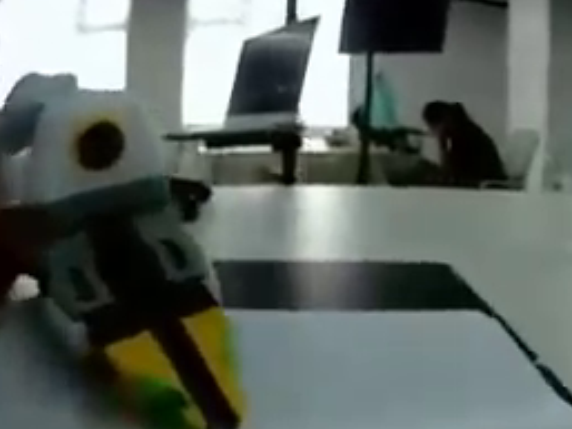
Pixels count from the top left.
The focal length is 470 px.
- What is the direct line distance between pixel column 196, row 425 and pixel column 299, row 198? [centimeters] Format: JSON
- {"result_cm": 59.4}
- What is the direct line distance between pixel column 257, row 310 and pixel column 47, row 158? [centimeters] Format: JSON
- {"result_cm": 15.5}
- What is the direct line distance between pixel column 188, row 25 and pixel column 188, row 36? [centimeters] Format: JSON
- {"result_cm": 11.9}
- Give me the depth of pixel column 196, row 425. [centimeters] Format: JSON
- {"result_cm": 15.3}
